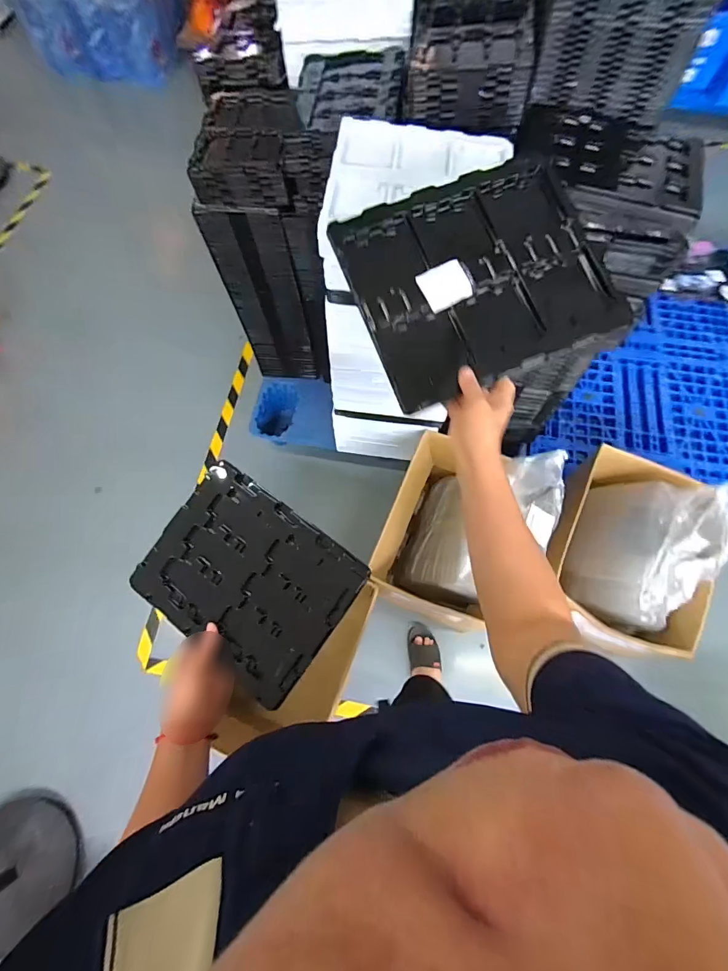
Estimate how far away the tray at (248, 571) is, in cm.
56.8
